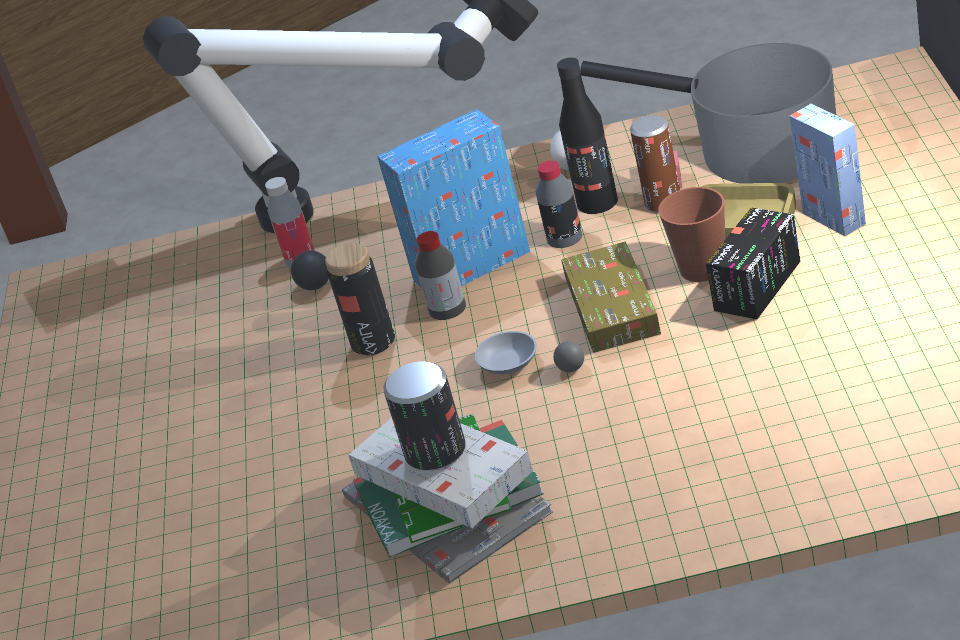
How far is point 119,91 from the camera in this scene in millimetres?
4919

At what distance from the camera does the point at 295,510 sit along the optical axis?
2.28 metres

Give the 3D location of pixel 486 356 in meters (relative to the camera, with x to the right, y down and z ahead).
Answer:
(0.008, 0.048, 2.428)

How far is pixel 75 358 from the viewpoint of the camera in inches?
104.30

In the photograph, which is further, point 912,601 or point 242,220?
point 912,601

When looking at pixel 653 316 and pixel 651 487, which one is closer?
pixel 651 487

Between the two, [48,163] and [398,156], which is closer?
[398,156]

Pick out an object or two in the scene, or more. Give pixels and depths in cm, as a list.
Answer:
- pot (745, 94): 275.1 cm
- box (448, 485): 213.3 cm

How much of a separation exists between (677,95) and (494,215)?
202.9 centimetres

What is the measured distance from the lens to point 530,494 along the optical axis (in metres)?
2.18

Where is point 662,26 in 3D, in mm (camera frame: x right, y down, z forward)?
(469, -754, 4785)

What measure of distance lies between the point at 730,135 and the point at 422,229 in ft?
1.49

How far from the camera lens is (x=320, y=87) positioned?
4.92 metres

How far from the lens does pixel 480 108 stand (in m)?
4.65

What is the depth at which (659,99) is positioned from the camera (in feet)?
14.75

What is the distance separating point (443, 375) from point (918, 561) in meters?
1.31

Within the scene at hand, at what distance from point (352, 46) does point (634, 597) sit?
3.152 ft

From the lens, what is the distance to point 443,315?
2.53 meters
